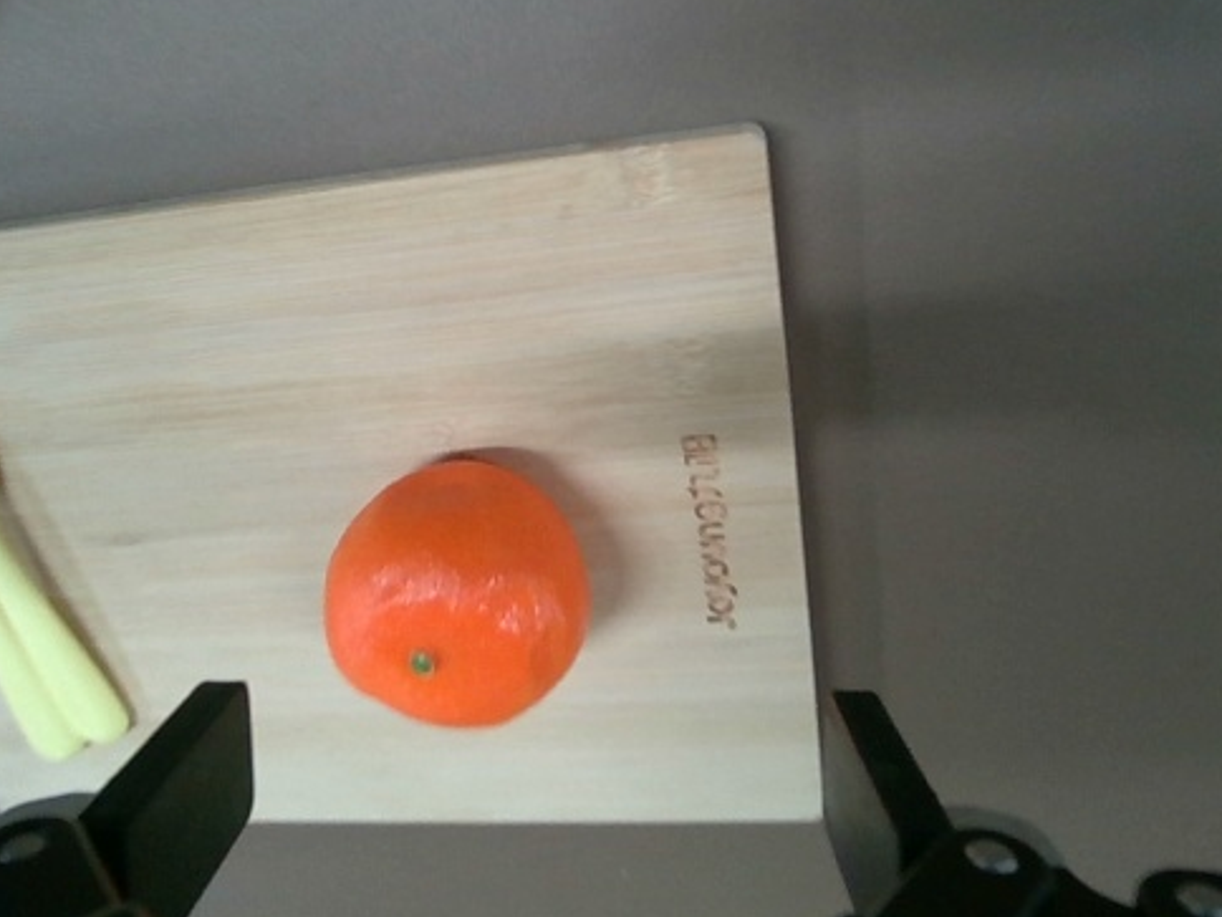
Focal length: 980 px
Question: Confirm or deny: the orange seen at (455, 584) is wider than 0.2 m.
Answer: Nope.

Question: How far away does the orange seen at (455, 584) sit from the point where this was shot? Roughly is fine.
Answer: 26 cm.

